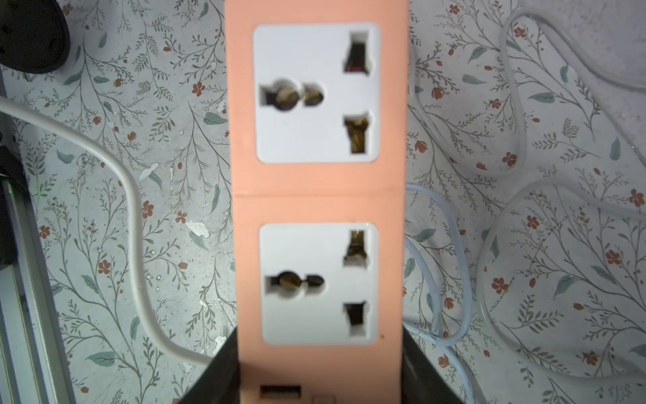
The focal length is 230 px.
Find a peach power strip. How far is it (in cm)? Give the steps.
Location: (317, 58)
Endpoints: (233, 202), (404, 202)
Apparent size = 404 - 233 = 171 px
Real size ≈ 5.2 cm
Distance = focal length × real size / apparent size = 230 × 5.2 / 171 = 7.0 cm
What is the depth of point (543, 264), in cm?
25.8
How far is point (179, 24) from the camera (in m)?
0.33
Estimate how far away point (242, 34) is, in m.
0.06
